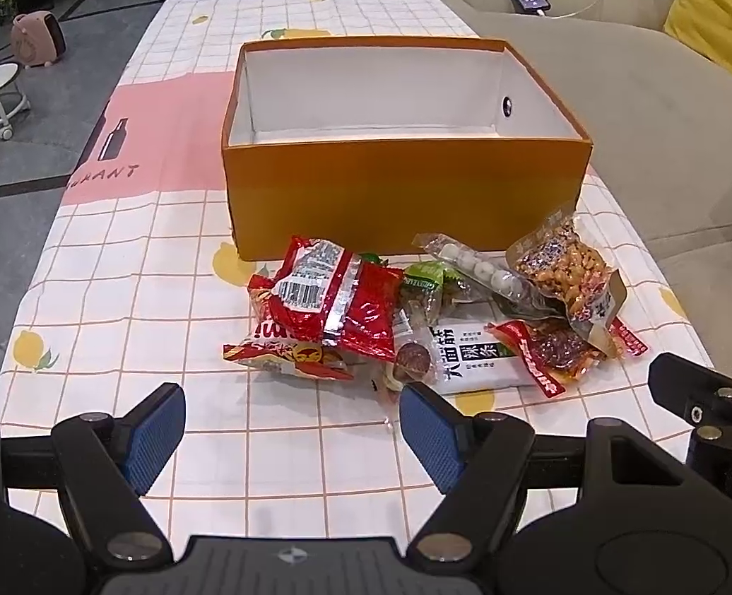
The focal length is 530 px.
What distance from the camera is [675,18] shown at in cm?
94.7

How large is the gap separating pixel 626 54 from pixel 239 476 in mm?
951

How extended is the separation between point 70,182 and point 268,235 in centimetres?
28.7

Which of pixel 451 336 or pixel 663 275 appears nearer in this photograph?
pixel 451 336

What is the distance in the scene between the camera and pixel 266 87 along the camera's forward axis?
531mm

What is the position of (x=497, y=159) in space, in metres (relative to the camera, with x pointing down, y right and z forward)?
(-0.103, 0.102, 0.386)

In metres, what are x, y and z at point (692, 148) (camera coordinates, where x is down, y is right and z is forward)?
(-0.194, 0.461, 0.610)

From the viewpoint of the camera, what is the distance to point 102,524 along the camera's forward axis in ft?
0.200

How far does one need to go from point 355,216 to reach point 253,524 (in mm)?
242

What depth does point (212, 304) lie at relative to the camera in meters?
0.407

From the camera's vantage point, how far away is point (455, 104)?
572 mm

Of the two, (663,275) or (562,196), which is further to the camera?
(663,275)

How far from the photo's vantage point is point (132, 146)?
557 millimetres

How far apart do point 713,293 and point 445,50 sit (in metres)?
0.381

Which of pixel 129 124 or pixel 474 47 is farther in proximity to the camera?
pixel 129 124

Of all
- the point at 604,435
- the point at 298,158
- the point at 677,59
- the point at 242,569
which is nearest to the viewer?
the point at 242,569

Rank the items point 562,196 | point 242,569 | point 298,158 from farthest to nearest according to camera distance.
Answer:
point 562,196
point 298,158
point 242,569

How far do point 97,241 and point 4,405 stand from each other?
187 mm

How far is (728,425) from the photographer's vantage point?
0.116m

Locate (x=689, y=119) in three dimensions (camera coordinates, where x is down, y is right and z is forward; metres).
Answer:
(-0.257, 0.504, 0.662)

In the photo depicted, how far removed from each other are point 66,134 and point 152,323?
1.275 meters

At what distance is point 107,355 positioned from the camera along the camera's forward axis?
0.365 meters

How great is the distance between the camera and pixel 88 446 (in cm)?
8.0
